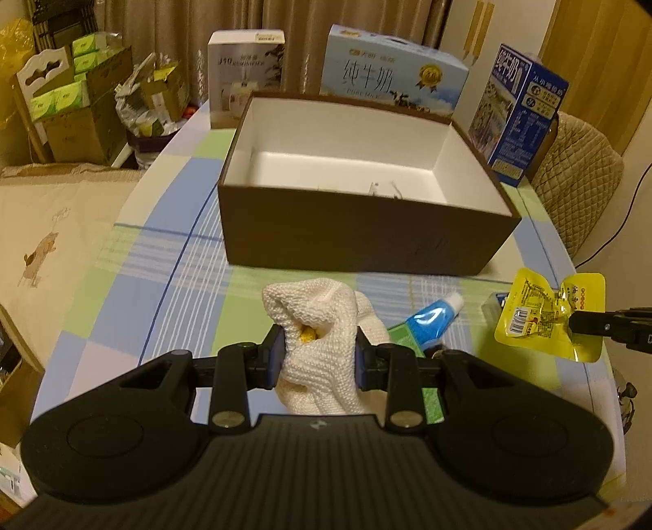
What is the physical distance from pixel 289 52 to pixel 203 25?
0.477m

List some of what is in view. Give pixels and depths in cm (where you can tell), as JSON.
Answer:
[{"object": "white carton", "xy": [245, 78], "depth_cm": 45.7}, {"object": "open brown box", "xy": [367, 241], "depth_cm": 32.2}, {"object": "blue-and-white tube", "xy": [436, 322], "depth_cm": 31.2}, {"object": "packet", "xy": [542, 314], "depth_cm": 21.2}, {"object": "padded chair", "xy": [579, 192]}, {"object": "bunched white knitted glove", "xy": [322, 326], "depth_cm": 13.6}]

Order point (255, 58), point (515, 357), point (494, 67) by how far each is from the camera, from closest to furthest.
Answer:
point (515, 357) < point (255, 58) < point (494, 67)

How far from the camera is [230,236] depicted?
0.308 metres

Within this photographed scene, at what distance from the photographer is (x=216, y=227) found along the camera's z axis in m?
0.384

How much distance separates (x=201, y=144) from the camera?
0.494 metres

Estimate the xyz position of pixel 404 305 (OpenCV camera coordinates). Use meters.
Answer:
(0.102, 0.056, 0.347)

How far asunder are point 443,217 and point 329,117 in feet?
0.857

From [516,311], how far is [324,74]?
49.8 cm

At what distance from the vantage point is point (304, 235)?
312 millimetres

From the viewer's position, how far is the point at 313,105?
0.429m

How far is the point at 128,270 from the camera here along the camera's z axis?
321 millimetres

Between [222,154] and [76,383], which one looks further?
[222,154]

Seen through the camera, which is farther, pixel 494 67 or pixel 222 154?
pixel 494 67

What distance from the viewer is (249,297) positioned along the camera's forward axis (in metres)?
0.327

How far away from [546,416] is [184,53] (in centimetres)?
179.0

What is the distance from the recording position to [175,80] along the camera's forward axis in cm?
85.7

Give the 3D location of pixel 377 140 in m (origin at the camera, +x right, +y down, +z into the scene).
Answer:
(0.100, -0.199, 0.481)
